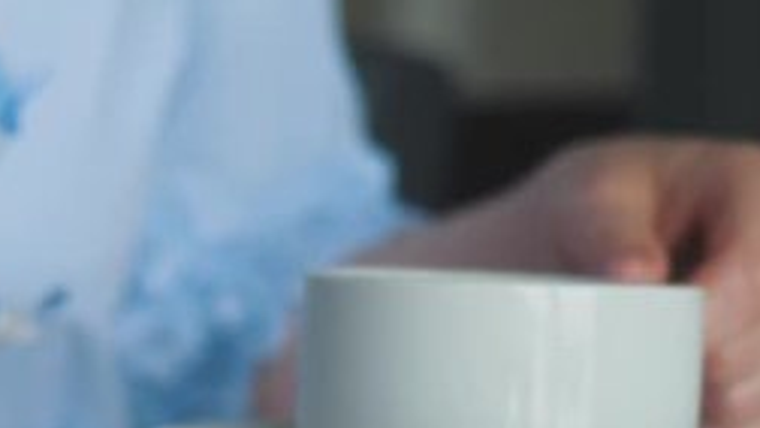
Looking at this photo, what's the depth of the white ceramic cup? I need it in inches.
25.8

Nearer to camera: the spot at <384, 345>, or the spot at <13, 203>?
spot at <384, 345>

distance from the spot at <490, 405> to the spot at <604, 405>? I need it in inches.
1.0

Report the point-to-point distance between the spot at <384, 345> and the white ceramic cup seen at <499, 378>. I need it in inches.
1.1

Compute the depth of the spot at <604, 405> in camera coordinates. I need it in inches.
25.9

How far does the spot at <490, 405> lie from the point of view of this shot? I need it in inches.
25.8

